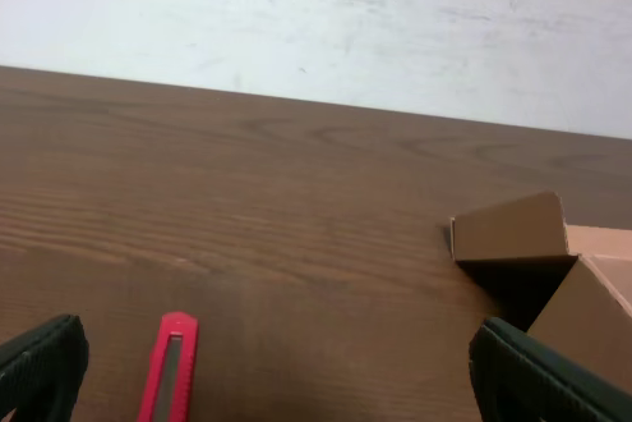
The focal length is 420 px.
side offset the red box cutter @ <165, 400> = left: 2.4 in
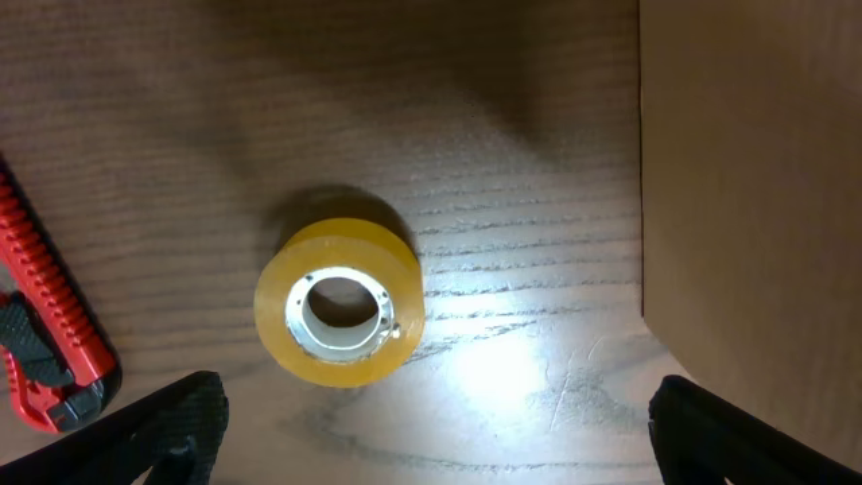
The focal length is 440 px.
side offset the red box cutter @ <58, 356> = left: 5.1 in
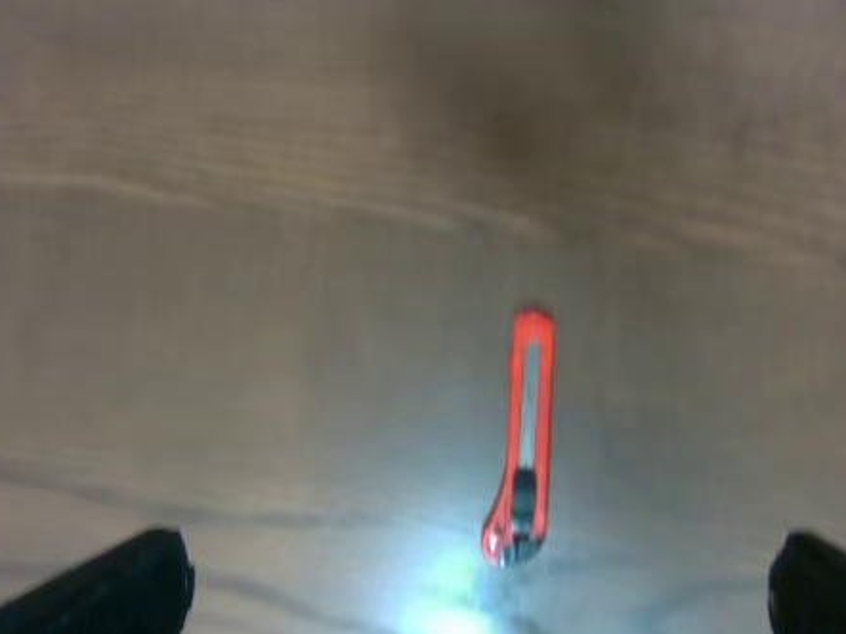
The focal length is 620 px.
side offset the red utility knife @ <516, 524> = right: 1.0 in
